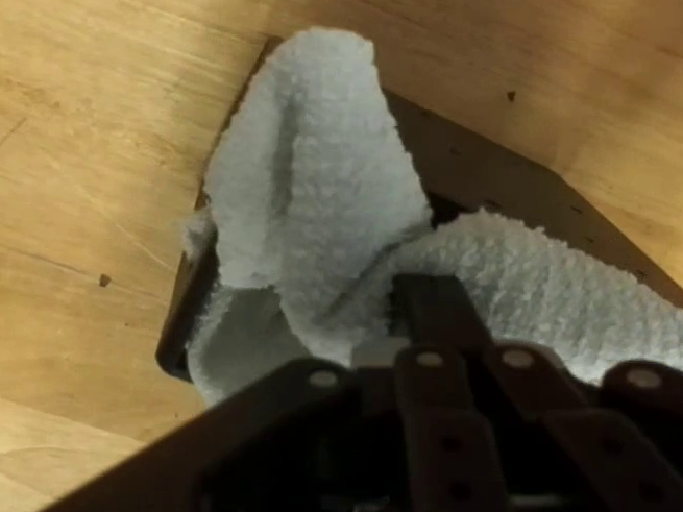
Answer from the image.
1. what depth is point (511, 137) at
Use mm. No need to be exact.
329 mm.
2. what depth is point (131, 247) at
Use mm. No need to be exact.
335 mm.
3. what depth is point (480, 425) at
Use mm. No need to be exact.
98 mm.
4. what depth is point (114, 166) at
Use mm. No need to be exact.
319 mm.
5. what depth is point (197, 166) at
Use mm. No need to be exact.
322 mm.
